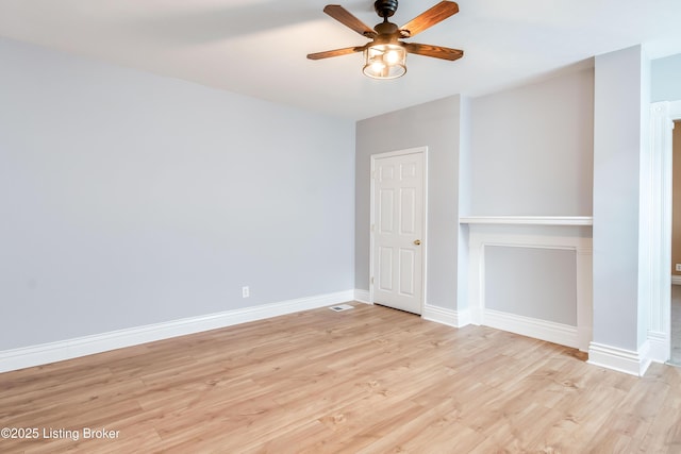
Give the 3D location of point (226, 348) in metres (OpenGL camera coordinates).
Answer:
(-1.05, -1.12, -3.35)

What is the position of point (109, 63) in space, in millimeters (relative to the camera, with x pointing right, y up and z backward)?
(-2041, 1445, -3207)

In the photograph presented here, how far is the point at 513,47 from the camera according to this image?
112 inches

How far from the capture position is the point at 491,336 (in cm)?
368

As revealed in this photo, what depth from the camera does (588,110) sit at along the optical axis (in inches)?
128

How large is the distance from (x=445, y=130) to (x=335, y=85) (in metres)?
1.32

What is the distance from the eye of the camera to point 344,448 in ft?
6.30

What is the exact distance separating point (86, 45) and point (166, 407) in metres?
2.79

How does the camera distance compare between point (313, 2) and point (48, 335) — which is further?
point (48, 335)

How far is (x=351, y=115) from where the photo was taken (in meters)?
4.84

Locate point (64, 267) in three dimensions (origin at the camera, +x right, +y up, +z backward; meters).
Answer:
(-2.29, -0.33, -3.01)

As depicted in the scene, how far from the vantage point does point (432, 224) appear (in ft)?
13.9

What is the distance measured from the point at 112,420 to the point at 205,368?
795 mm

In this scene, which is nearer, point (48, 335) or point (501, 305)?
point (48, 335)

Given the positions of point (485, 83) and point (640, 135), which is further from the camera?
point (485, 83)

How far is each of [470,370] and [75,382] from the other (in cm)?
297

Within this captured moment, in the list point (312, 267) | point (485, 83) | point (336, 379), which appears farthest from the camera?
point (312, 267)

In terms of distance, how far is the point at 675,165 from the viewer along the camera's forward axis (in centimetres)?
608

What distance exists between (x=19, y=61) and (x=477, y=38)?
3.52m

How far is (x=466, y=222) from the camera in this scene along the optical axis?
3.94m

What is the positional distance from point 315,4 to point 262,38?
2.03 feet

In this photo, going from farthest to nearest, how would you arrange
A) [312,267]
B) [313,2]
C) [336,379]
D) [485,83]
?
1. [312,267]
2. [485,83]
3. [336,379]
4. [313,2]

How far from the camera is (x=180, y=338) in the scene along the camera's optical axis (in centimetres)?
358
